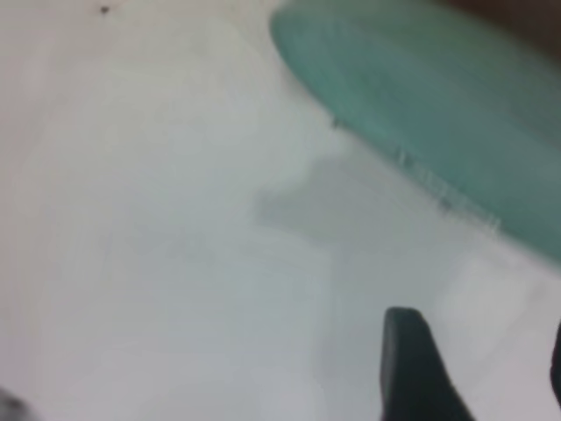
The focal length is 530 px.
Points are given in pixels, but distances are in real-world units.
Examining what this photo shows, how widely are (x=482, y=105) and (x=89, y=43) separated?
0.744ft

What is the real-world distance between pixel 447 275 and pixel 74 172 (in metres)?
0.242

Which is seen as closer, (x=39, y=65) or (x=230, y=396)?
(x=39, y=65)

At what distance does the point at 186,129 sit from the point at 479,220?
19.0cm

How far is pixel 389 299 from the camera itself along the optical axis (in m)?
0.346

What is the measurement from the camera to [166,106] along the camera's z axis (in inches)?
12.64

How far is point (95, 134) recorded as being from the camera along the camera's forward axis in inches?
12.76

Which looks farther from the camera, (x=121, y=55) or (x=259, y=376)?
(x=259, y=376)

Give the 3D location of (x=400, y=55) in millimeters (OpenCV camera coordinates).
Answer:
(69, -89, 299)

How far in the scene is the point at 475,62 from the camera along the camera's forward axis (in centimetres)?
29.3

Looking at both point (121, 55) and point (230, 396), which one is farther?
point (230, 396)

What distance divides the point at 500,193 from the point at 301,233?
0.119m

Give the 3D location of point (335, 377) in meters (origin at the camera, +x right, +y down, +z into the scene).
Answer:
(0.040, 0.108, 0.357)

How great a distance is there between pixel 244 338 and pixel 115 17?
0.212 meters

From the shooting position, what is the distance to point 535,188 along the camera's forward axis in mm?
303

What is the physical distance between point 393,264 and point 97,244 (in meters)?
0.188

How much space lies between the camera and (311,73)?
0.317 m

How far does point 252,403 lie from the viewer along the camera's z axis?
1.184 ft

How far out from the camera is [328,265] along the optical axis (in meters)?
0.341

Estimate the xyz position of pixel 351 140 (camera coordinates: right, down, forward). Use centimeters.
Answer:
(4.6, -4.5, 32.6)

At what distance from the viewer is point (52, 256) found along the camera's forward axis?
0.340 m
